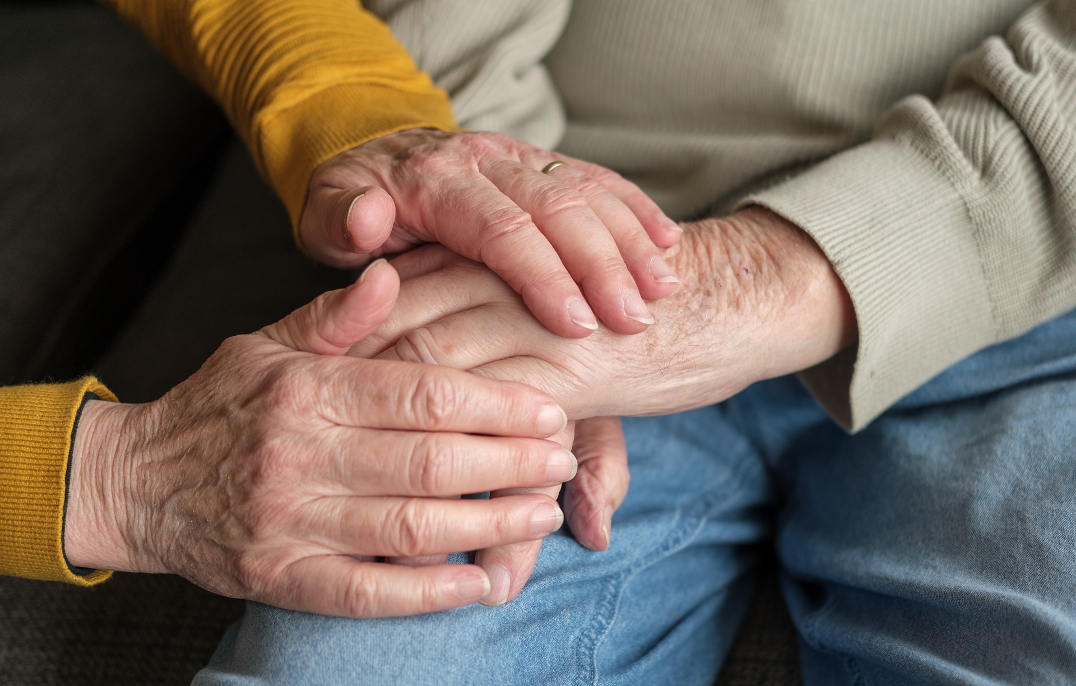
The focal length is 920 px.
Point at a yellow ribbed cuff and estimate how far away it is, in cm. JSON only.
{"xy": [340, 130], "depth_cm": 35.3}
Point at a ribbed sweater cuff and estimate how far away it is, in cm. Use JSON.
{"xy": [889, 271], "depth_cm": 31.4}
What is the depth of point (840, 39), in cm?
36.6
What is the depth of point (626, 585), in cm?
33.1
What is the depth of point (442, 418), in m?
0.27
